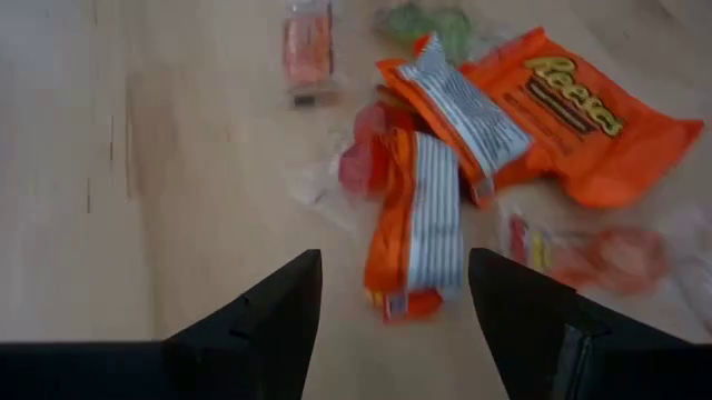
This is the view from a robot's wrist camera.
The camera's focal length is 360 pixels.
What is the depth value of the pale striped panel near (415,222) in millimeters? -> Somewhere near 122 mm.
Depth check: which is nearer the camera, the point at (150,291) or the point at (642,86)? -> Going with the point at (150,291).
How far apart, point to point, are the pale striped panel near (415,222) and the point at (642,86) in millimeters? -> Around 139 mm.
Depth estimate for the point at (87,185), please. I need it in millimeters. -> Its depth is about 151 mm.
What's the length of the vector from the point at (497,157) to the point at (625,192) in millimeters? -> The distance is about 49 mm.
